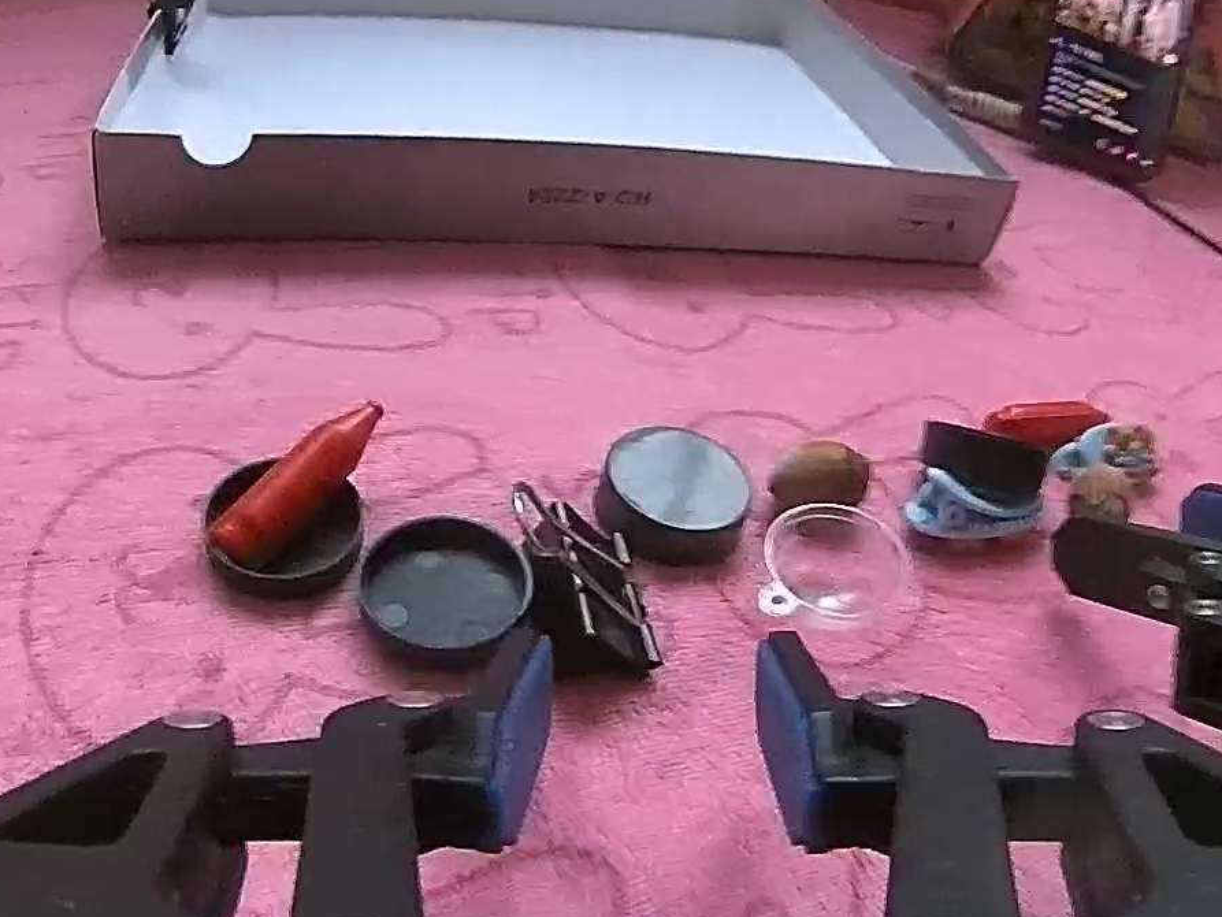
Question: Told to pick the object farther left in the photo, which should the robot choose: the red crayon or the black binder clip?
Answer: the red crayon

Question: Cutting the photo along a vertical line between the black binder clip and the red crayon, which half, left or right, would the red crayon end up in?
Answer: left

